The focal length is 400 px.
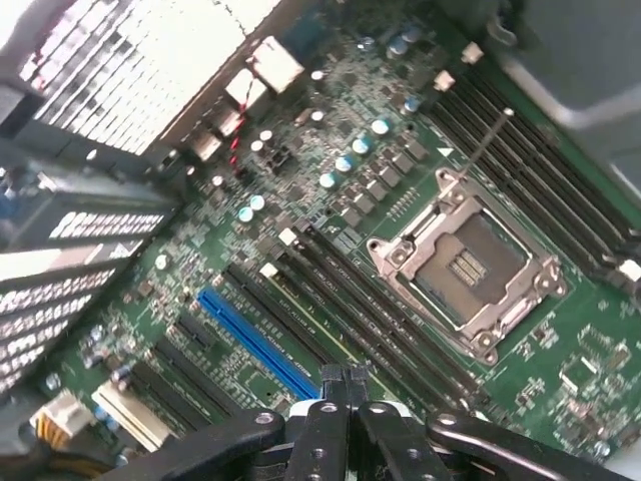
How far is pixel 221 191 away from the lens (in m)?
0.228

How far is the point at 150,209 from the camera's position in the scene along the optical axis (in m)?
0.196

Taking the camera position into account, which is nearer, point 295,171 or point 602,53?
point 602,53

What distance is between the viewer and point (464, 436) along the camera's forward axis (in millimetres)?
88

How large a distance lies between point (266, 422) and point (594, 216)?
0.220 m

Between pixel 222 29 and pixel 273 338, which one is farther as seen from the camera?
pixel 273 338

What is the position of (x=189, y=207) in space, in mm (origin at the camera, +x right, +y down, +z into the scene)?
(-75, -22, 229)

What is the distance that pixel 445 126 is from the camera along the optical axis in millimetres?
218

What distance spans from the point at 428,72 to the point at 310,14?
0.071 m

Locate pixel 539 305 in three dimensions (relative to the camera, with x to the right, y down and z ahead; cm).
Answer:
(12.8, 3.5, 22.8)

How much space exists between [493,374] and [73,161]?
9.41 inches

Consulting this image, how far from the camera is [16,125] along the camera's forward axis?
0.102 meters

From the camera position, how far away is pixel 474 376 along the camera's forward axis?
232 millimetres

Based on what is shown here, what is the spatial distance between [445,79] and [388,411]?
16.9cm

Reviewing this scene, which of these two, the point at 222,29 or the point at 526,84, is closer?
the point at 222,29

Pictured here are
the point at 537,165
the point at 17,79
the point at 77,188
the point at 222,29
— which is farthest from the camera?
the point at 537,165

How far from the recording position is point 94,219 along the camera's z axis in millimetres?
154

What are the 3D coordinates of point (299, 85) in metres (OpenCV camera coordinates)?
(-0.011, -0.089, 0.218)

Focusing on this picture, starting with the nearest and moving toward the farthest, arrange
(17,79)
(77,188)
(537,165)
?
(17,79) → (77,188) → (537,165)

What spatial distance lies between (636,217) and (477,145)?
100 millimetres

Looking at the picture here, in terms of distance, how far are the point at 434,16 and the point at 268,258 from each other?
165mm

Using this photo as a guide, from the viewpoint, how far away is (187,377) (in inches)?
8.93

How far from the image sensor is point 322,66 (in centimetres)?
22.2
